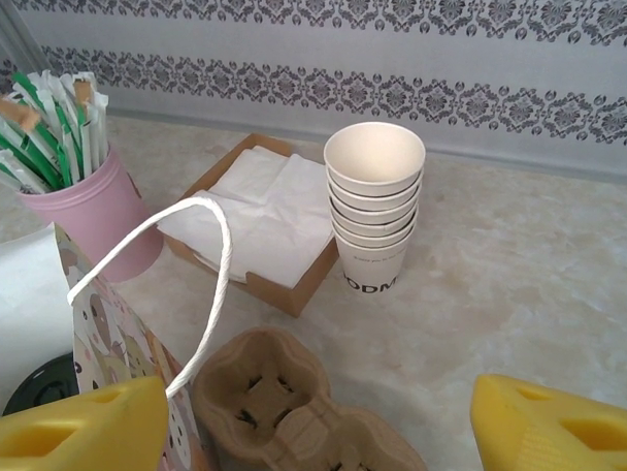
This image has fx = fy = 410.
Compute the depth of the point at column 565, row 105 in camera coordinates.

roughly 54.5 centimeters

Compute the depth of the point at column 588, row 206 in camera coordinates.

roughly 54.1 centimeters

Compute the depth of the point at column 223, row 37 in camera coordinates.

roughly 63.4 centimeters

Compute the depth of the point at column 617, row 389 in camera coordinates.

roughly 38.9 centimeters

